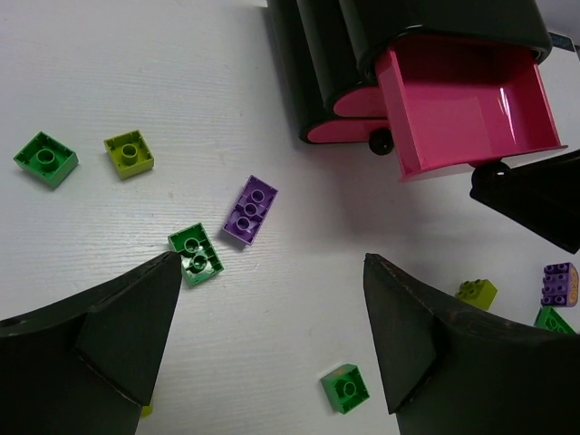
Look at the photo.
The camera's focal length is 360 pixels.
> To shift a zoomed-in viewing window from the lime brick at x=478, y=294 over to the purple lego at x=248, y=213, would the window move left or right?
Left.
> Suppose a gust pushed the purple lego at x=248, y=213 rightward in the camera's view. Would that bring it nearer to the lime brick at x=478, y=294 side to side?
Yes.
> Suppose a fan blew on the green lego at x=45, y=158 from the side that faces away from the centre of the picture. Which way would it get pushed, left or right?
Right.
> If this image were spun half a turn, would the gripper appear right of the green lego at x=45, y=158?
No.
